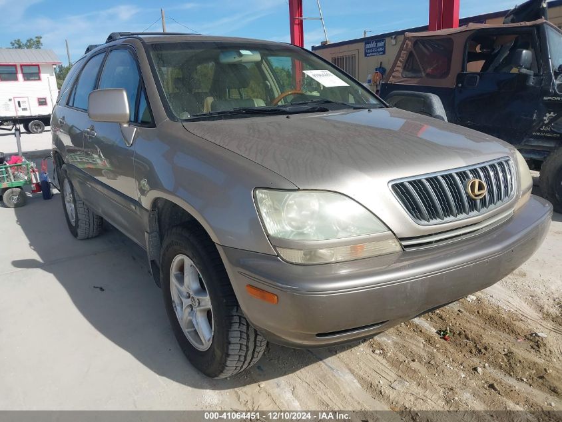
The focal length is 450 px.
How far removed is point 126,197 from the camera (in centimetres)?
287

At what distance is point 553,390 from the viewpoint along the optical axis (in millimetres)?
2163

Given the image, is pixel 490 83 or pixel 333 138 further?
pixel 490 83

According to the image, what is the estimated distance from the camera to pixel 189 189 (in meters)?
2.09

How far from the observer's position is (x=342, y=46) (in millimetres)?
16283

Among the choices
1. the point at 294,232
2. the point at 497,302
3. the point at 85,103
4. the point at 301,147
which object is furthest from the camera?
the point at 85,103

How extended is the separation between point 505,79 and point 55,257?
16.9ft

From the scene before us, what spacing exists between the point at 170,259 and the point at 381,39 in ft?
45.2

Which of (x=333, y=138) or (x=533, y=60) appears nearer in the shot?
(x=333, y=138)

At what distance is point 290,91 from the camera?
324 cm

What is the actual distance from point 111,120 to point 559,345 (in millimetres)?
2883

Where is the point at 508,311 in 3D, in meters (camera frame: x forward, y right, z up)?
(2.92, 1.49, -0.65)

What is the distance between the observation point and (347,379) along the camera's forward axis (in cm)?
231

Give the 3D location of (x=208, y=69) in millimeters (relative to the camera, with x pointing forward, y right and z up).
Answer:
(2949, -482, 933)

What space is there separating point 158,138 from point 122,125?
0.51m

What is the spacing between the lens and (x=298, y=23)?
12.9 metres

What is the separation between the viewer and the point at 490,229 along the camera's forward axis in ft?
7.03

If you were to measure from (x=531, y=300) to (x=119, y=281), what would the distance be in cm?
302

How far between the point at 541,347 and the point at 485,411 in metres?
0.71

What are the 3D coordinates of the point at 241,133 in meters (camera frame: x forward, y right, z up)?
(2.28, -0.20, 0.40)

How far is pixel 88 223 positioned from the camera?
170 inches

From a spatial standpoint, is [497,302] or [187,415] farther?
[497,302]

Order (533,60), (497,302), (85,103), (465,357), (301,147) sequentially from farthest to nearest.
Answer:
1. (533,60)
2. (85,103)
3. (497,302)
4. (465,357)
5. (301,147)
